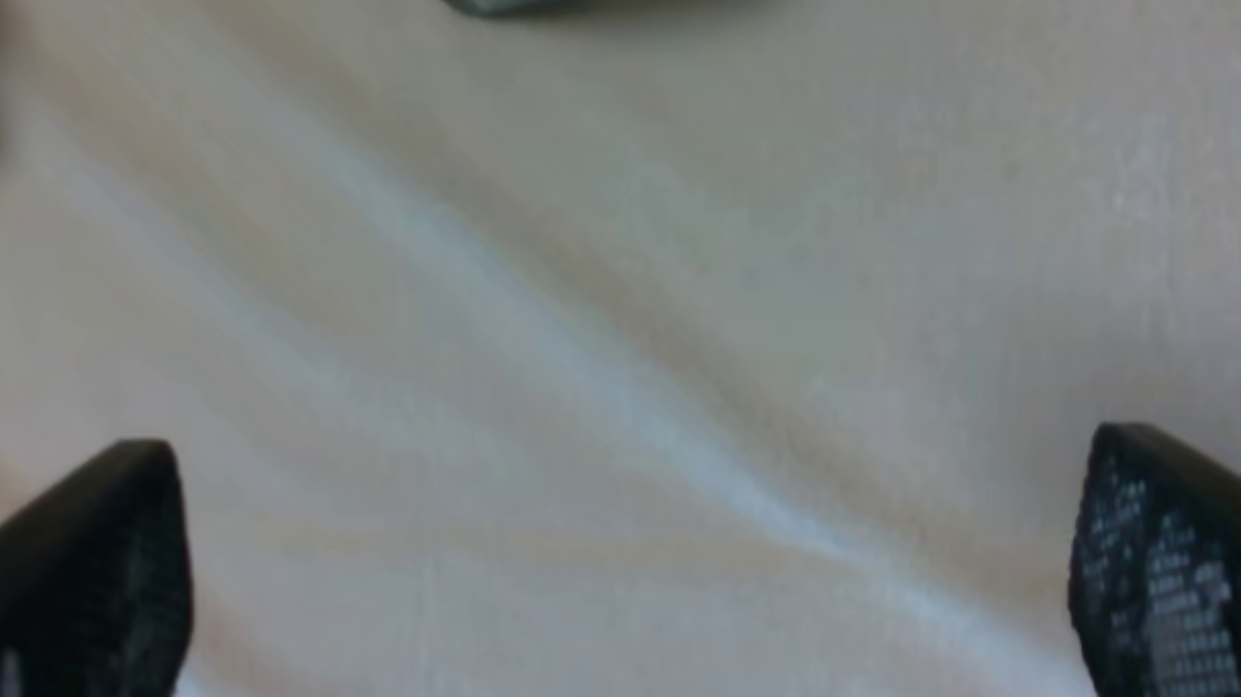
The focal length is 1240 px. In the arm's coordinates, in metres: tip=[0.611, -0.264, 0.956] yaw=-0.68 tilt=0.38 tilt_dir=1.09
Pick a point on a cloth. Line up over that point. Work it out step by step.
Cloth: at (665, 338)
Spot straight below the gripper: (635, 297)
Gap right in the image ≈ 0.009 m
Gap up in the image ≈ -0.011 m
Image right, in the arm's axes = (cos(yaw), sin(yaw)) = (cos(-0.68), sin(-0.68)) = (0.778, -0.629)
Image up, in the arm's axes = (-sin(yaw), cos(yaw)) = (0.629, 0.778)
Move = gap right · image right + gap up · image up = 0.009 · (0.778, -0.629) + (-0.011) · (0.629, 0.778) = (0.000, -0.014) m
New position = tip + move = (0.611, -0.264) + (0.000, -0.014) = (0.611, -0.278) m
Distance to move = √(0.000² + (-0.014)²) = 0.014 m
Already lined up (within 0.02 m)? 0.014 < 0.02, so yes
